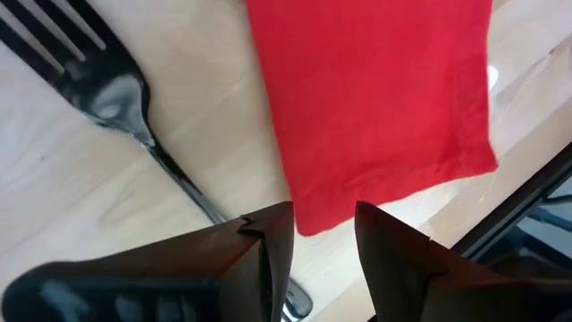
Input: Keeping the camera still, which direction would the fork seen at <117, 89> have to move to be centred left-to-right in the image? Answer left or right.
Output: Right.
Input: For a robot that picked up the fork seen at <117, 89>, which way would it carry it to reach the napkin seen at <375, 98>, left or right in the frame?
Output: Right.
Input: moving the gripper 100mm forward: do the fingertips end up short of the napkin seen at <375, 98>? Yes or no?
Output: No.
